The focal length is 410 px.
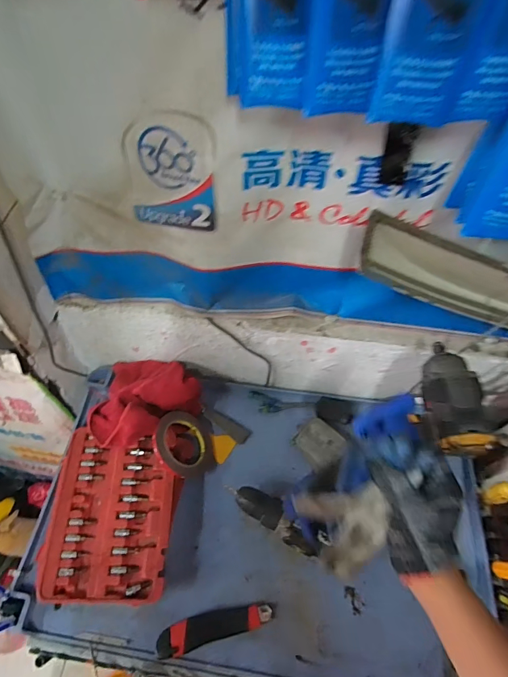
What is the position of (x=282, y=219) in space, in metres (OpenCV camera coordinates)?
(0.035, -0.148, 0.522)

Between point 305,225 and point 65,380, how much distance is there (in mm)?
521

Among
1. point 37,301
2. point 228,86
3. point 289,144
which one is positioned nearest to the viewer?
point 228,86

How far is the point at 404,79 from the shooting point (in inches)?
13.21

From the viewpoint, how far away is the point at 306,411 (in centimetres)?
74.8

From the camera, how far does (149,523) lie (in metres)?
0.597

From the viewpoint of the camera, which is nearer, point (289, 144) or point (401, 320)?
point (289, 144)

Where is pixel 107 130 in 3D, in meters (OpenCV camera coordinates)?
(-0.166, -0.234, 0.463)

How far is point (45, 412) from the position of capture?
2.428ft

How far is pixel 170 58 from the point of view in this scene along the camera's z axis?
1.306 ft

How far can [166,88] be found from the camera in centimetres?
41.9

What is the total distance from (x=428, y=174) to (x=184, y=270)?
12.84 inches

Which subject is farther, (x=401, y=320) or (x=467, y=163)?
(x=401, y=320)

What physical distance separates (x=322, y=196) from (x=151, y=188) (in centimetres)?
20.5

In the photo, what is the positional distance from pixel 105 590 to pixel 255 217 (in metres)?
0.543

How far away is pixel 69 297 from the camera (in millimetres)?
638

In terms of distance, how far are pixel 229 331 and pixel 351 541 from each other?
13.51 inches

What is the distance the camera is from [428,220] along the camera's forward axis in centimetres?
50.6

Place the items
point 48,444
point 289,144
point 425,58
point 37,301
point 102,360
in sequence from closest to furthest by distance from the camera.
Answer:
point 425,58 < point 289,144 < point 37,301 < point 102,360 < point 48,444

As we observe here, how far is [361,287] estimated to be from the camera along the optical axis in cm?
59.5

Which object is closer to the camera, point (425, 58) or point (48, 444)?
point (425, 58)

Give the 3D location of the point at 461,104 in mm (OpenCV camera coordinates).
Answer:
(169, -192, 354)

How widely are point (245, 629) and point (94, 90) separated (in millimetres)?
697
